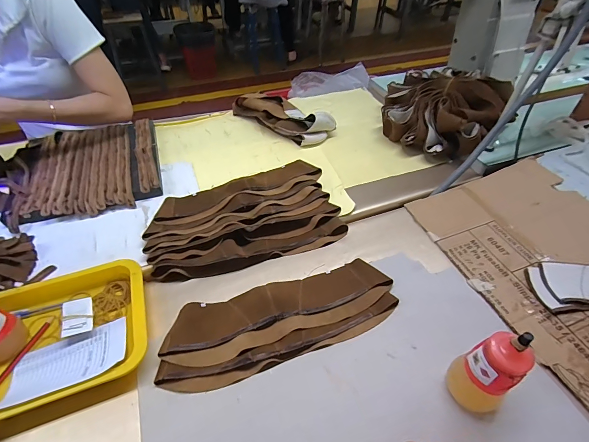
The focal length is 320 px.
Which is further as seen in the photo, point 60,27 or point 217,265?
point 60,27

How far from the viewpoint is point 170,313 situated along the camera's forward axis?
1.673ft

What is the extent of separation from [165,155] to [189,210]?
24.0cm

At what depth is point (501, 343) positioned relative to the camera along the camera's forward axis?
0.356 m

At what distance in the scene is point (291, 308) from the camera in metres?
0.493

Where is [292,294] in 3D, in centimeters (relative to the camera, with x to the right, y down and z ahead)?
(-0.4, 11.9, 51.8)

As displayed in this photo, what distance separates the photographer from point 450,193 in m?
0.704

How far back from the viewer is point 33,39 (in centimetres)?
66.5

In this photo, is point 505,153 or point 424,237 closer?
point 424,237

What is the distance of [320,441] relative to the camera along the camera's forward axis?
0.404 metres

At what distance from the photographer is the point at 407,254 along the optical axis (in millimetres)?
609

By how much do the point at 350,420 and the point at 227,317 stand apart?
221 mm

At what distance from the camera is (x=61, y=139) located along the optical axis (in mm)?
794

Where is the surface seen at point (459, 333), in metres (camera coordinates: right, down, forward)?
(0.255, 0.174, 0.497)

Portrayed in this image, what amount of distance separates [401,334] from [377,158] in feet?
1.464

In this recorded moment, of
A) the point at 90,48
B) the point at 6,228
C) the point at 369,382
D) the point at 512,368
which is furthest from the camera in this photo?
the point at 90,48

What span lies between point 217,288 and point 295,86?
104.0 centimetres

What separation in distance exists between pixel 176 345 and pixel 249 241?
0.214 meters

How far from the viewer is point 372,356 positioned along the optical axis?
46.9 centimetres

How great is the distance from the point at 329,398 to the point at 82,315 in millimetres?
383

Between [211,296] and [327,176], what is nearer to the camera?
[211,296]

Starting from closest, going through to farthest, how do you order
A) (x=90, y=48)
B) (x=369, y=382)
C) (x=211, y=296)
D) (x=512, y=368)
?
(x=512, y=368) < (x=369, y=382) < (x=211, y=296) < (x=90, y=48)

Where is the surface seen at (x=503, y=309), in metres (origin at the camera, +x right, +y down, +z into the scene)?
(0.333, 0.142, 0.513)
